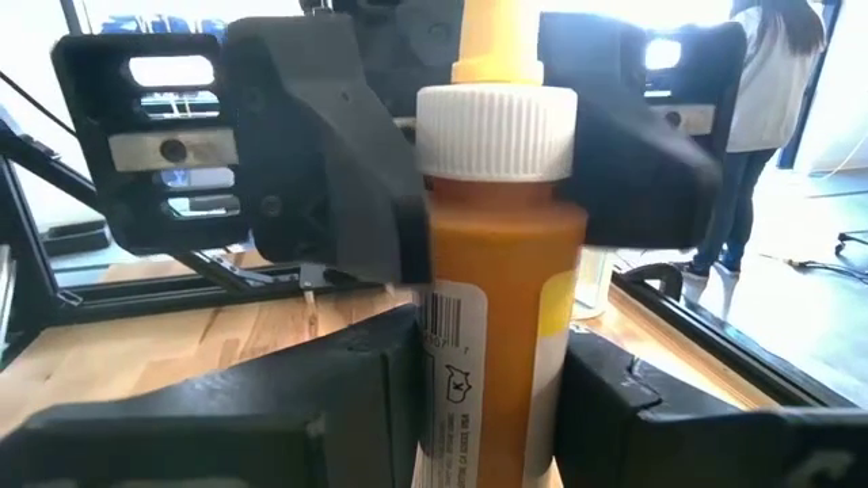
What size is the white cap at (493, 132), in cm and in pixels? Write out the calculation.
True span ≈ 2.6 cm
Opposite edges: (417, 132), (574, 132)
Span in the image = 574 − 417 = 157 px
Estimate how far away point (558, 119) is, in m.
0.068
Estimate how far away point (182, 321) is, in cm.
53.0
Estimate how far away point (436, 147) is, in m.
0.073
